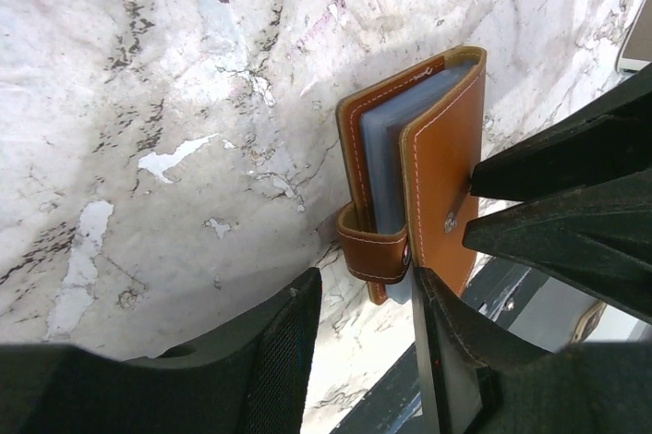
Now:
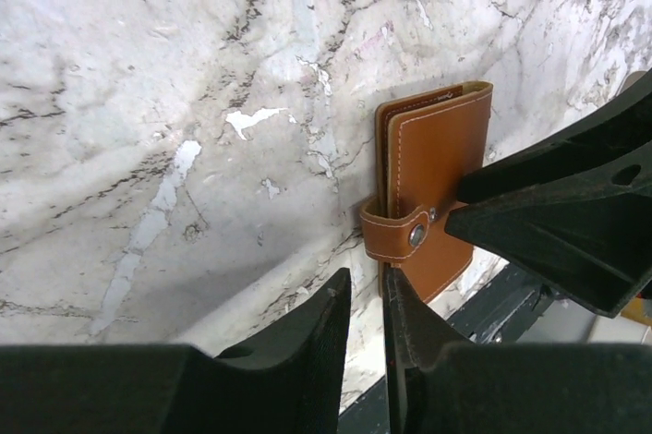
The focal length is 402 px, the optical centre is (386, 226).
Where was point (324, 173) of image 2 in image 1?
[283, 194]
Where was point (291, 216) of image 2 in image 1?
[250, 250]
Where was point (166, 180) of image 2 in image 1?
[76, 253]
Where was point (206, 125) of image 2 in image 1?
[112, 178]
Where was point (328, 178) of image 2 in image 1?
[289, 198]
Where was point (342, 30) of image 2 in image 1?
[274, 20]
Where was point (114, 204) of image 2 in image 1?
[12, 297]
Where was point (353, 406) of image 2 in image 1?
[360, 403]
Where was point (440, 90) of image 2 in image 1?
[416, 68]
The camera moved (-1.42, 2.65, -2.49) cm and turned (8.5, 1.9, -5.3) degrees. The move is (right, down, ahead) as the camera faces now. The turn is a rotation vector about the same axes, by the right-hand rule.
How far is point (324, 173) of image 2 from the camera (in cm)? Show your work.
Match in image 1: (283, 194)
Lens distortion: small
Corrected for the turn = (283, 194) rotated by (-8.5, -1.9, 5.3) degrees = (270, 244)
Disparity in y = 244 - 173 = 71 px
Pixels from centre = 244 - 226 = 18 px
Depth = (focal length × move down - pixels from centre × move ahead) / disparity = (402 × 2.65 - 18 × (-2.49)) / 71 = (1065.3 - (-44.82)) / 71 = 1110.12 / 71 = 15.6 cm
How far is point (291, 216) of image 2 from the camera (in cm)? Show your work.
Match in image 1: (250, 250)
Lens distortion: small
Corrected for the turn = (250, 250) rotated by (-8.5, -1.9, 5.3) degrees = (228, 298)
Disparity in y = 298 - 216 = 82 px
Pixels from centre = 298 - 226 = 72 px
Depth = (focal length × move down - pixels from centre × move ahead) / disparity = (402 × 2.65 - 72 × (-2.49)) / 82 = (1065.3 - (-179.28)) / 82 = 1244.58 / 82 = 15.2 cm
